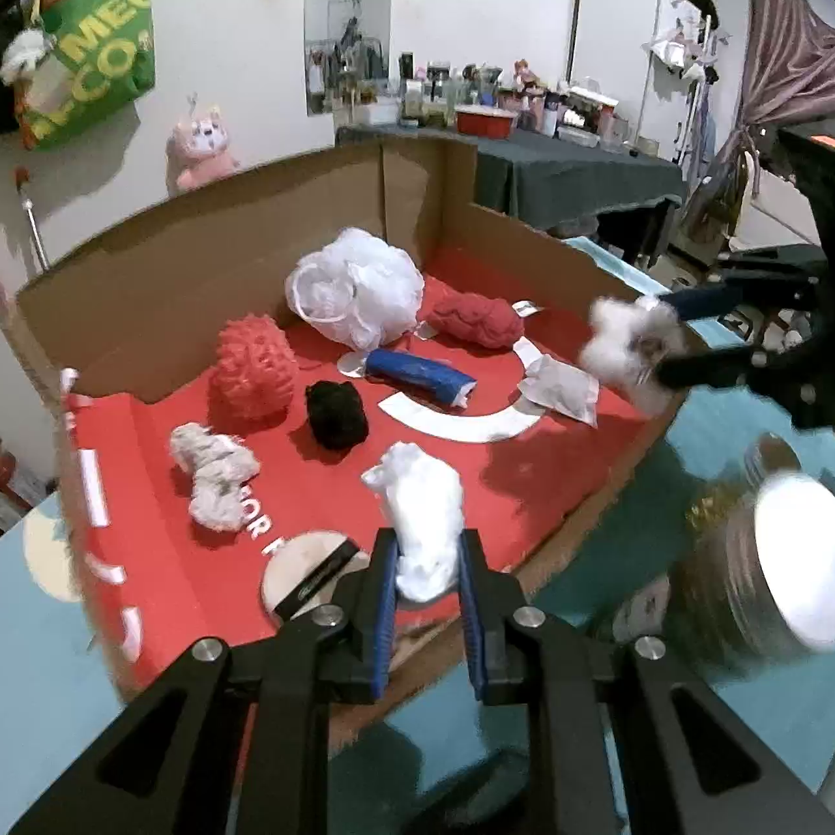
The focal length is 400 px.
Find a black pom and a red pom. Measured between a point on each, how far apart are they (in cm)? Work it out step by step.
Black pom: pixel (333, 403), depth ≈ 20.8 cm
Red pom: pixel (257, 368), depth ≈ 20.4 cm
Difference in the image plane ≈ 4.8 cm
Depth difference = 20.8 − 20.4 = 0.4 cm
Distance = √(difference in the image plane² + depth difference²) = √(4.8² + 0.4²) = 4.8 cm
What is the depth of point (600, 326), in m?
0.18
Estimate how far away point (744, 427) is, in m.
0.26
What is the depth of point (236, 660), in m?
0.07
